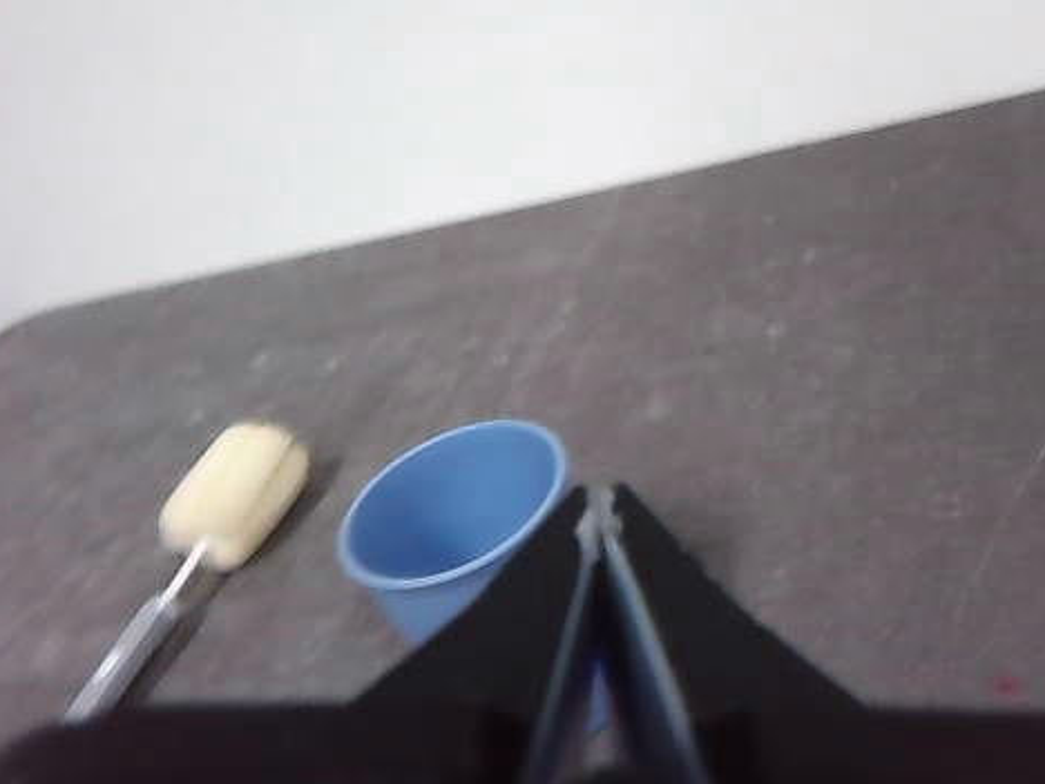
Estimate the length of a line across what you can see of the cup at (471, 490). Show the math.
Real span ≈ 8.3 cm
Opposite edges: (371, 591), (537, 425)
Span in the image = √((537 - 371)² + (591 - 425)²) = 235 px
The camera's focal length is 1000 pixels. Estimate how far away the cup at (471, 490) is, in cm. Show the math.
Depth = focal length · real span / span in the image = 1000 · 8.3 / 235 = 35.3 cm
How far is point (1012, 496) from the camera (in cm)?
40.7
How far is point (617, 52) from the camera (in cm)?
76.9
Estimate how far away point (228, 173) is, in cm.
89.9
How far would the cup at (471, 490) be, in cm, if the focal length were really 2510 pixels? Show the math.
Depth = focal length · real span / span in the image = 2510 · 8.3 / 235 = 88.7 cm
